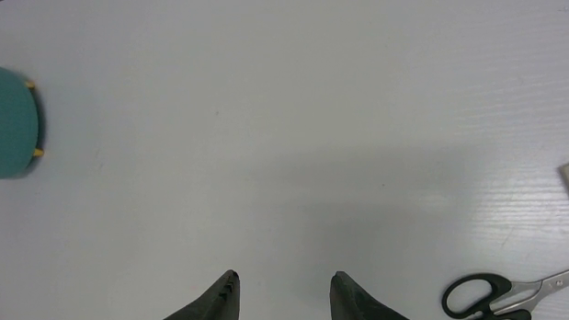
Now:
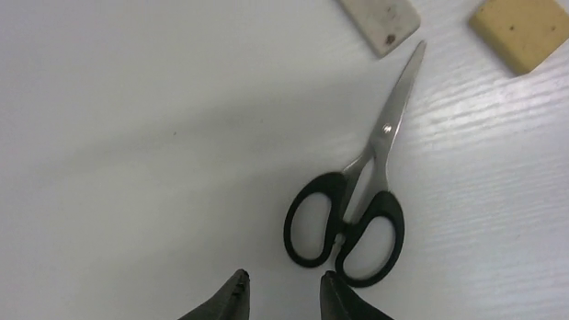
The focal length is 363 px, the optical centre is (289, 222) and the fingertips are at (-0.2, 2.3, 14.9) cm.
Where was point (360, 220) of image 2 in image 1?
[499, 315]
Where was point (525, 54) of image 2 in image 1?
out of view
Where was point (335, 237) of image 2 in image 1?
[476, 311]
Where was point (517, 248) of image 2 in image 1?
out of view
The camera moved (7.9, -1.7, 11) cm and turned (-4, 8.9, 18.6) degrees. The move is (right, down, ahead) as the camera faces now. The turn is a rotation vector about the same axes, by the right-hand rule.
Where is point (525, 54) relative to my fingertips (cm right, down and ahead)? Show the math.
In image 1: out of view, so can't triangulate
Depth ~ 13.9 cm
Right of the camera ~ 9.2 cm
Down from the camera ~ -6.5 cm
From the fingertips = (right, down, depth) - fingertips = (9.2, -6.5, 13.9) - (-0.2, 2.3, 14.9) = (9.4, -8.8, -1.0) cm
Between the fingers? no
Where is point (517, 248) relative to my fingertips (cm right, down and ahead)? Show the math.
In image 1: out of view, so can't triangulate
Depth ~ 16.7 cm
Right of the camera = (x - centre x) * depth / focal length = (517 - 289) * 16.7 / 363 = 10.5 cm
Down from the camera = (y - centre y) * depth / focal length = (248 - 222) * 16.7 / 363 = 1.2 cm
From the fingertips = (right, down, depth) - fingertips = (10.5, 1.2, 16.7) - (-0.2, 2.3, 14.9) = (10.7, -1.1, 1.8) cm
Between the fingers? no
